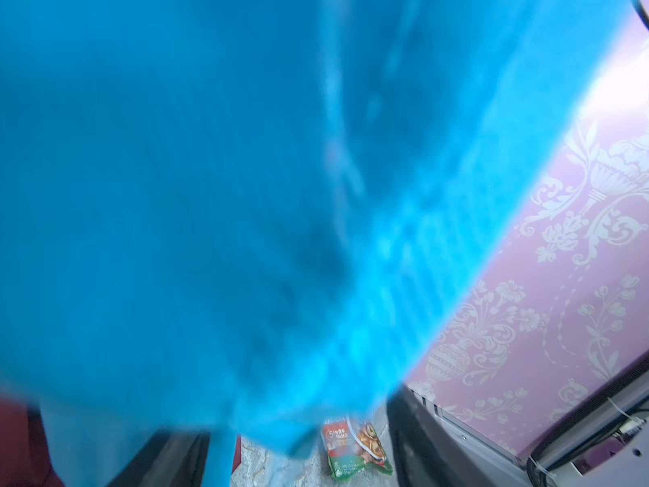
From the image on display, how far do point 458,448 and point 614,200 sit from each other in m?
0.609

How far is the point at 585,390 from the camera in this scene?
589 mm

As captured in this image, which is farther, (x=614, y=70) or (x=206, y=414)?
(x=614, y=70)

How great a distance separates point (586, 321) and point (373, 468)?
0.463 metres

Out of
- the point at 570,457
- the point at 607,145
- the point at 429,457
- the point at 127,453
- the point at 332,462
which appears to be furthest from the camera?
the point at 570,457

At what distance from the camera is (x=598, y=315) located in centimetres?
54.4

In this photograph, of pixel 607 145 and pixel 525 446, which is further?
pixel 525 446

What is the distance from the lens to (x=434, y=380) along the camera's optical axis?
65.7 cm

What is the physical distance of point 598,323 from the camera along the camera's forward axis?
1.800 feet

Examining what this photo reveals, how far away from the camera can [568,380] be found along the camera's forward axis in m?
0.590

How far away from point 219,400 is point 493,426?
0.786m

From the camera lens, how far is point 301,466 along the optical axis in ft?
1.334

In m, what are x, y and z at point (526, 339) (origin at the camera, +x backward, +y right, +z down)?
(-0.587, 0.400, 0.179)

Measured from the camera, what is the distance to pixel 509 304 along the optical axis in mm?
574

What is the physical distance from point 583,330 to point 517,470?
317 mm

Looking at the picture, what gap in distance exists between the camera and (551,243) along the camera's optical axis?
1.718ft

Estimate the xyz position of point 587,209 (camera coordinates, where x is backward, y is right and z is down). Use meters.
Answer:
(-0.495, 0.434, -0.053)

